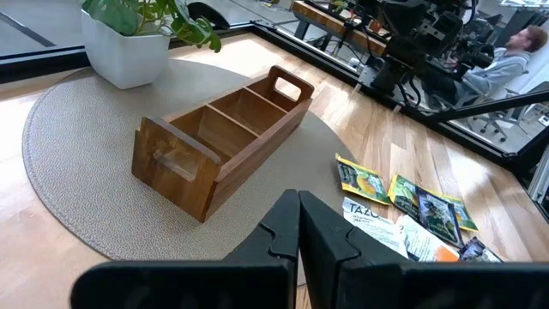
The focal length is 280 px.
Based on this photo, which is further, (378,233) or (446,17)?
(446,17)

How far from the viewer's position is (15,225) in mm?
175

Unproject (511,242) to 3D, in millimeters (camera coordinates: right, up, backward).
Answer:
(330, -120, -387)

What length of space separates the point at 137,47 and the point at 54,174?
0.16 meters

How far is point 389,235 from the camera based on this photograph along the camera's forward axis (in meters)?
0.30

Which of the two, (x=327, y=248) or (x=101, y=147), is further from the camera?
(x=101, y=147)

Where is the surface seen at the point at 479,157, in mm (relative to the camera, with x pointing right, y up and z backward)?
(453, 0, -613)

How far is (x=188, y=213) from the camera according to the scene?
22.9 cm

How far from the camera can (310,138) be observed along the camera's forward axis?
39.3 cm

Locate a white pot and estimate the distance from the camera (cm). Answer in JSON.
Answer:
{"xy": [127, 51], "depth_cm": 29.4}

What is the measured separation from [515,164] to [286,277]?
2.625 ft

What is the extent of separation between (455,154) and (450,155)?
2.8cm

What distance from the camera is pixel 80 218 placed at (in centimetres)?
19.3

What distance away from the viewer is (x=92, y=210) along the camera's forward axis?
20.1 cm

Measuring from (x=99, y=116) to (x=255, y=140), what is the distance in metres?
0.16

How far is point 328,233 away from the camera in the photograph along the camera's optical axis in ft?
0.23

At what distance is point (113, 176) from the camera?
0.23 m

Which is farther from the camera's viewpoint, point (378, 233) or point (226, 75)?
point (226, 75)
